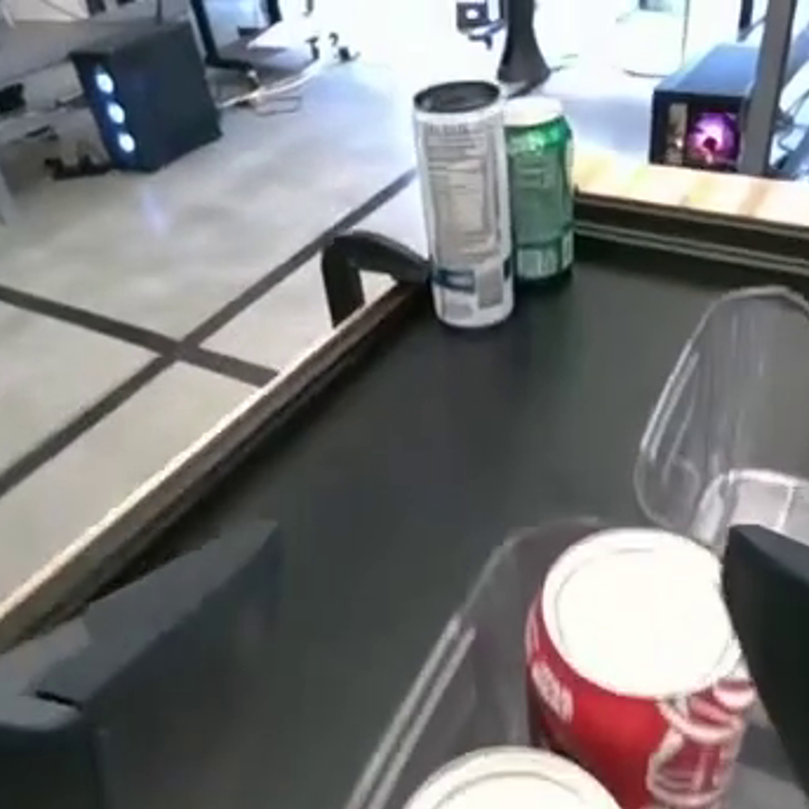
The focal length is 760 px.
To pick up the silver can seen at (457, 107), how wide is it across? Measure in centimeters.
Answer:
5.4 cm
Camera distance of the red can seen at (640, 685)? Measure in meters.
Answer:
0.188 m
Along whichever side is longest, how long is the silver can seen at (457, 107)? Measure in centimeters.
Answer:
15.7 cm
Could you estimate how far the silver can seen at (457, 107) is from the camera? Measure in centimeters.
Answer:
45.5 cm
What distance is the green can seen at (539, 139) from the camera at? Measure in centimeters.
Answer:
51.2 cm
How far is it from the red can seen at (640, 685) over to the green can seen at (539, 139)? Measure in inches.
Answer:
16.4 in
